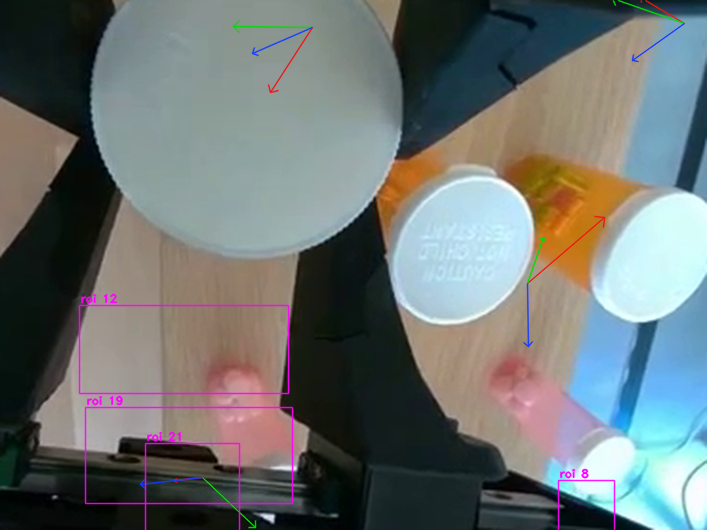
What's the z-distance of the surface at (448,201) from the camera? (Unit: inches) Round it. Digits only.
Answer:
7
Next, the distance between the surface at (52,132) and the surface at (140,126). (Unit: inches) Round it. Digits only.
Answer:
10
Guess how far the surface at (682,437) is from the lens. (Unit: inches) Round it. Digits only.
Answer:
85
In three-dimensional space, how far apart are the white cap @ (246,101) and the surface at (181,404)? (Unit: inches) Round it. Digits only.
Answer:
7
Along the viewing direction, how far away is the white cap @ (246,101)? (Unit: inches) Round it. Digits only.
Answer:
4
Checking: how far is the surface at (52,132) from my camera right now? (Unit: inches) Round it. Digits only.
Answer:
12
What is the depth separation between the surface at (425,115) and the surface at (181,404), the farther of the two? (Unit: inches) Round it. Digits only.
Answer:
6
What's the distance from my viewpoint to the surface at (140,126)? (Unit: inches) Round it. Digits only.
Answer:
4
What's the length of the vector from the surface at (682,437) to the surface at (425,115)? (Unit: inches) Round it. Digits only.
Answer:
95
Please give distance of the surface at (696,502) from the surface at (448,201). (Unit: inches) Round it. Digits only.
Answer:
105
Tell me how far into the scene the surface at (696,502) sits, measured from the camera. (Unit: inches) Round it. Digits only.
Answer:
93
